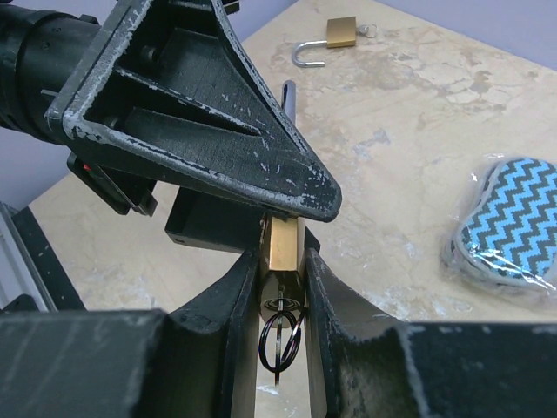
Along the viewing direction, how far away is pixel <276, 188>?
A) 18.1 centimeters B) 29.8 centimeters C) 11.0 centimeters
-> C
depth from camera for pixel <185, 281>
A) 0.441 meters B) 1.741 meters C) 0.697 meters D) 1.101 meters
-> A
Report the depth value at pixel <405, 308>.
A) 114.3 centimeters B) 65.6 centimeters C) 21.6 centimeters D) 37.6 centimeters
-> D
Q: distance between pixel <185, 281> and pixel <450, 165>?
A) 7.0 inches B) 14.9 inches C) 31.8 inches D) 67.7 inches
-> B
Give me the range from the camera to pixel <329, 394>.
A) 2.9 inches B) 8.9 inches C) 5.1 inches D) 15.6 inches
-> A
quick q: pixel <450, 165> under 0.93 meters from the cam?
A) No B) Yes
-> B
